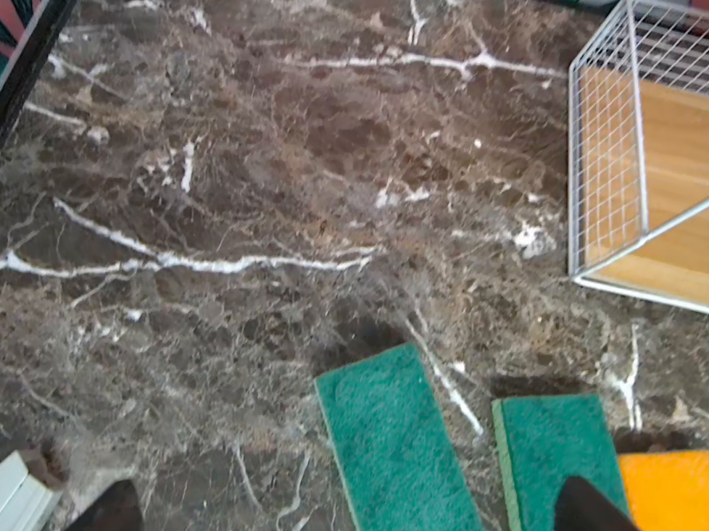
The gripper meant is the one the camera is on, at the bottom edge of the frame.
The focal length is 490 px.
Query: How far is the green sponge @ (418, 525) beyond where the jaws currently end, along the gripper axis? Use inches. Answer in a sentence.
Result: In the gripper's forward direction, the gap from the tips to the green sponge @ (418, 525) measures 4.7 inches.
Query: How far is the orange sponge @ (679, 504) beyond where the jaws currently end, along the gripper axis? Use inches. Answer in a sentence.
Result: In the gripper's forward direction, the gap from the tips to the orange sponge @ (679, 504) measures 5.3 inches.
Query: Before grasping the green sponge @ (418, 525), what lateral and vertical alignment move is needed? Use inches. Answer in a sentence.
Result: Relative to where the gripper currently aims, the green sponge @ (418, 525) lies 1.8 inches right and 7.3 inches down.
